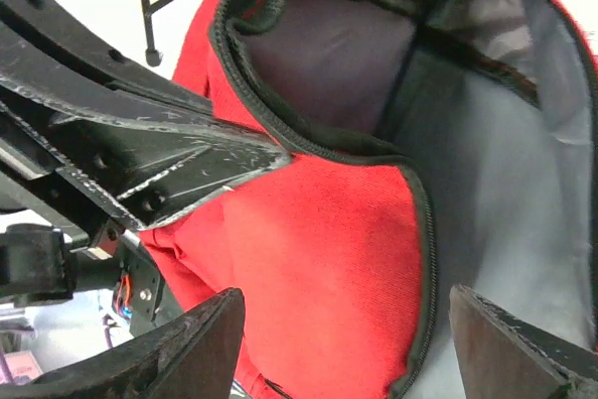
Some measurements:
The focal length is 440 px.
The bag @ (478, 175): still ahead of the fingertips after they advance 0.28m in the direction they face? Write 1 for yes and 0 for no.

0

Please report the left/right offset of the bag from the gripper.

0.079m right

